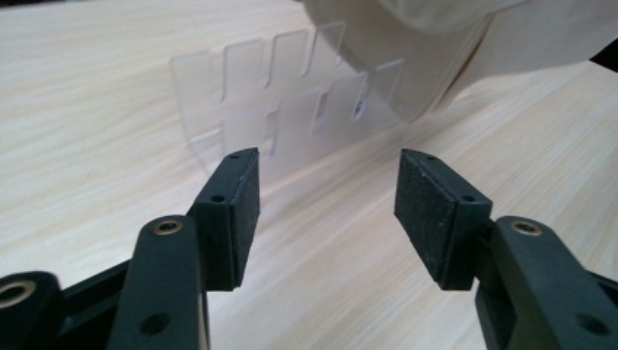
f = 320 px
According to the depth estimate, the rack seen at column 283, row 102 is 17.4 centimeters from the camera.
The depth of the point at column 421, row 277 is 19.1 centimeters.
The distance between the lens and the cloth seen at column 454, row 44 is 18.5 centimeters.
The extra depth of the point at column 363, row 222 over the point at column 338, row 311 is 4.3 centimeters.
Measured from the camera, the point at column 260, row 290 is 17.3 centimeters away.
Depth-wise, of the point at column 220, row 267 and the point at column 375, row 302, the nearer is the point at column 220, row 267.
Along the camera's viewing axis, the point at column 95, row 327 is 6.2 centimeters out.
